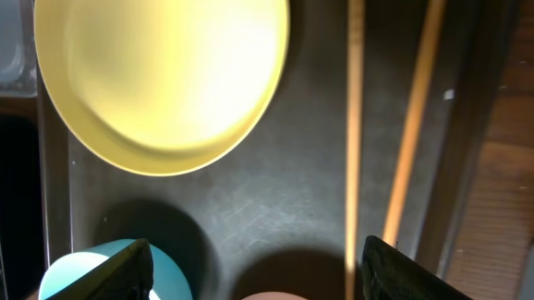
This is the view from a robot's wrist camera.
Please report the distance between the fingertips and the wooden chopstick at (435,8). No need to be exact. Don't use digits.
seventeen centimetres
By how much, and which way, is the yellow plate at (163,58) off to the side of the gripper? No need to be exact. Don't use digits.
six centimetres left
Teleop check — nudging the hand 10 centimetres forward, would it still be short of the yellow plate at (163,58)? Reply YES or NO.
YES
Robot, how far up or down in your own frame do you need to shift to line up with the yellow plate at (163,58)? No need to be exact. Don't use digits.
five centimetres up
